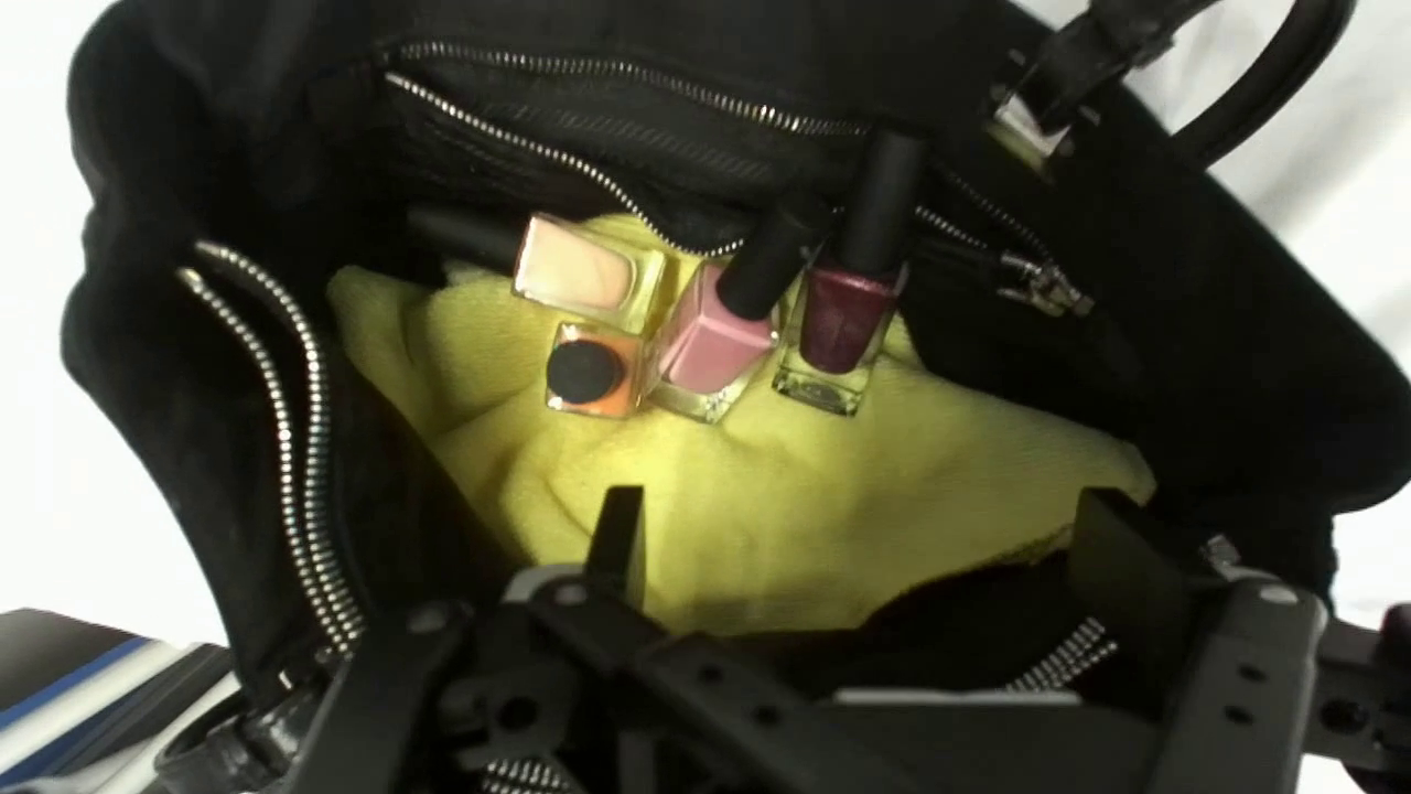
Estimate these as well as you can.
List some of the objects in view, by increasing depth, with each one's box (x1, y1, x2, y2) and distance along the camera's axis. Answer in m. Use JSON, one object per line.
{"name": "black bag", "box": [63, 0, 1411, 710], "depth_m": 0.191}
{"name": "nail polish bottle", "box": [546, 323, 645, 418], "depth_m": 0.223}
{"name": "nail polish bottle", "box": [773, 127, 929, 416], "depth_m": 0.224}
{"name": "nail polish bottle", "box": [648, 192, 832, 423], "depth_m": 0.232}
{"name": "nail polish bottle", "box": [408, 205, 666, 334], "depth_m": 0.246}
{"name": "yellow cloth", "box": [328, 268, 1154, 633], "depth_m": 0.253}

